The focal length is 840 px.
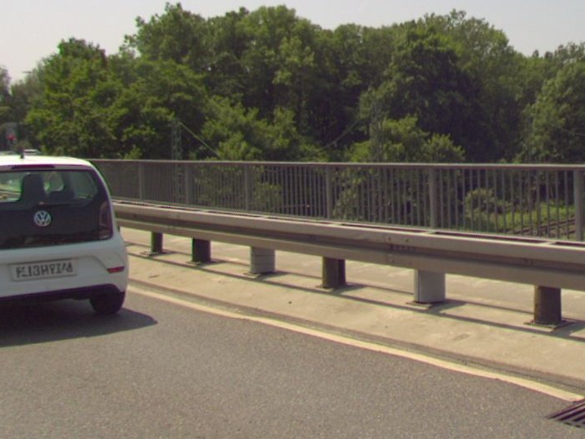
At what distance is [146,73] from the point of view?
81.1 meters

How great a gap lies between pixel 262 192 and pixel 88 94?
68084mm

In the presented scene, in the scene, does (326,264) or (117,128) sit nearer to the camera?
(326,264)

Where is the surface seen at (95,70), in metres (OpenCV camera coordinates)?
(-17.64, -13.35, 79.69)

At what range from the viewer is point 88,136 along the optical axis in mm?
73278

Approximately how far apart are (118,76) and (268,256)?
2948 inches

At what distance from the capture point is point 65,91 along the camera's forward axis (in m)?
80.2

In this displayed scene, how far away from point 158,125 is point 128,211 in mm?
68872

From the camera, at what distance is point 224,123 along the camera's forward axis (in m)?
79.7

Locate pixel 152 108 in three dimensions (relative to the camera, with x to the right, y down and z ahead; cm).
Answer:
(-1213, -953, 7649)

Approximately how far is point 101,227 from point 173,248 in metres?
0.67

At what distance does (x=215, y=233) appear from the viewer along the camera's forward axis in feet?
31.1

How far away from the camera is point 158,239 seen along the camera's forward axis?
276 inches

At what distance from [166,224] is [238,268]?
309 centimetres

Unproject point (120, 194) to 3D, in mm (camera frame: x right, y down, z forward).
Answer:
(-1469, -225, 7720)

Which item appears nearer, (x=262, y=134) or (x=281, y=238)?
(x=281, y=238)

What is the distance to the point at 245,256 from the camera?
10.9 meters

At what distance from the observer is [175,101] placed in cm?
8011

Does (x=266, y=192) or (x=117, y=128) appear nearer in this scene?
(x=266, y=192)

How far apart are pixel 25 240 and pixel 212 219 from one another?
3214mm

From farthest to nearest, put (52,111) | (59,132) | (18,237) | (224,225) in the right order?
(52,111) → (59,132) → (224,225) → (18,237)

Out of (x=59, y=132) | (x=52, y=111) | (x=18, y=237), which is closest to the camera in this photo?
(x=18, y=237)

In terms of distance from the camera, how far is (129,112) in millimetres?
74775
